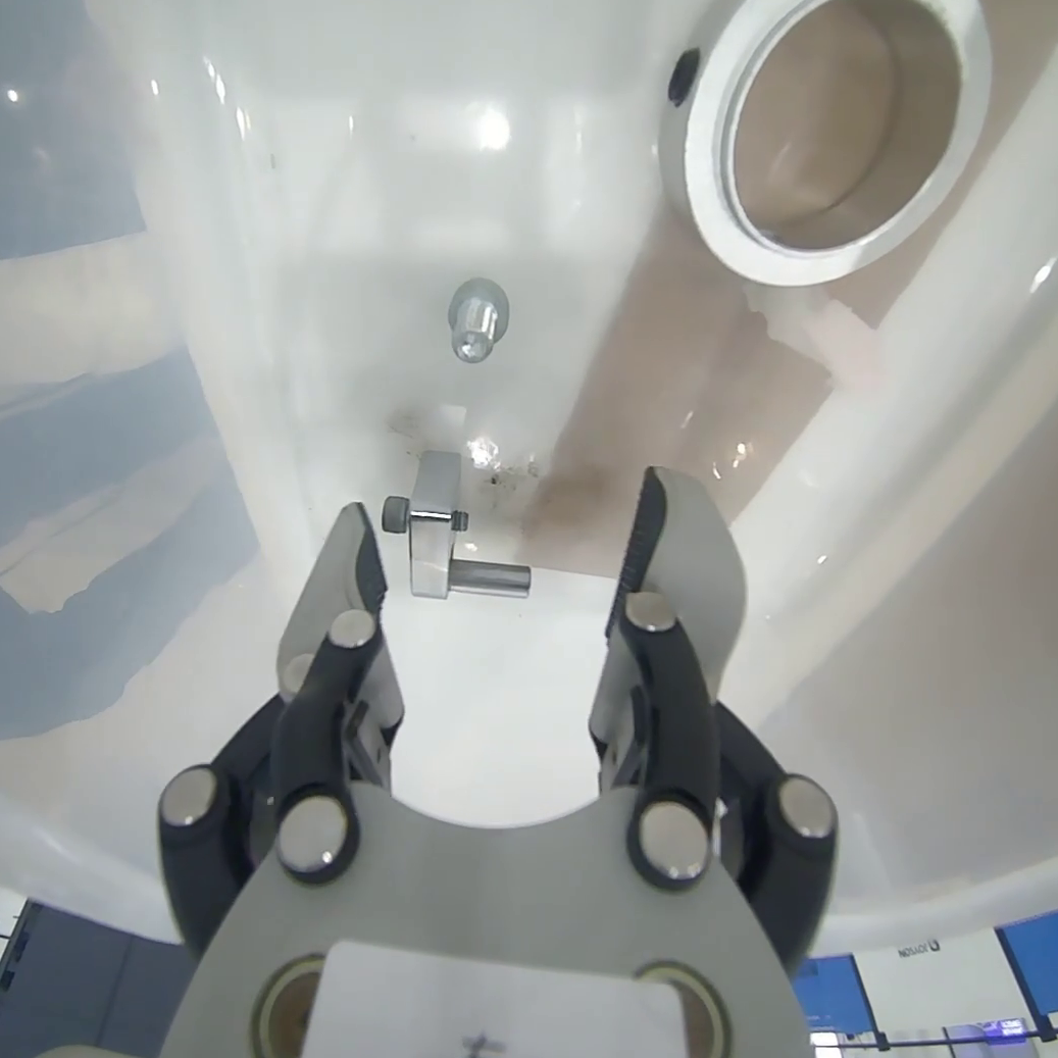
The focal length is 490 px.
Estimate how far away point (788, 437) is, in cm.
13.1
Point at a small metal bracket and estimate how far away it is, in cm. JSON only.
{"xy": [437, 555], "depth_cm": 11.6}
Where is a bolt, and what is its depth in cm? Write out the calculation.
Position in the image: (480, 321)
Edges: (479, 278), (479, 362)
Span in pixels = 362 - 278 = 84 px
True span ≈ 1.8 cm
Depth = focal length * true span / span in pixels = 490 * 1.8 / 84 = 10.5 cm
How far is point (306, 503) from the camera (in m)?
0.140
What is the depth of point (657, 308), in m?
0.106
